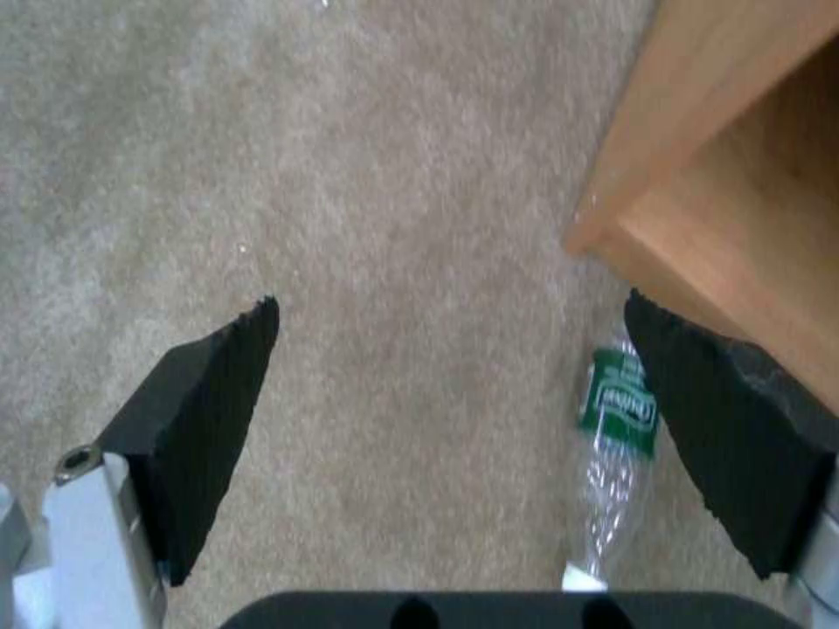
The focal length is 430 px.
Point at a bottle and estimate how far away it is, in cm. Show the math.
Pixel: (619, 411)
Endpoints: (583, 456), (651, 465)
Apparent span = √((651 − 583)² + (465 − 456)²) = 69 px
True span ≈ 5.2 cm
Distance from the camera = focal length × true span ÷ apparent span = 430 × 5.2 ÷ 69 = 32.4 cm
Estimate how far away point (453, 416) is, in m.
0.377
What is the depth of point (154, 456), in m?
0.068
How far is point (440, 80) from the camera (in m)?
0.425
